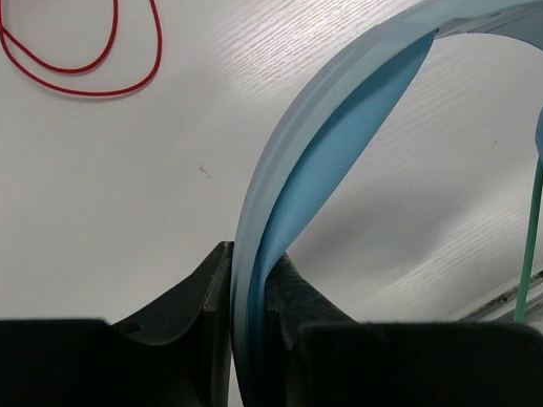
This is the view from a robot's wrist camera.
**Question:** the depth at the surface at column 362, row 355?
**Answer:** Close to 3 centimetres.

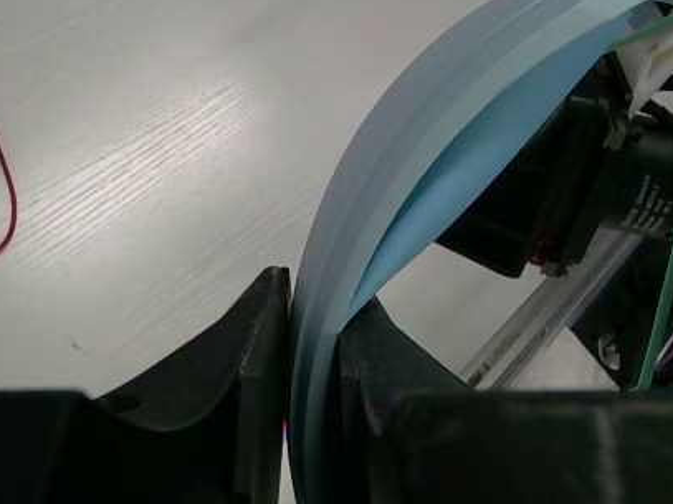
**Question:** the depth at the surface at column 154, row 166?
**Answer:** Close to 45 centimetres.

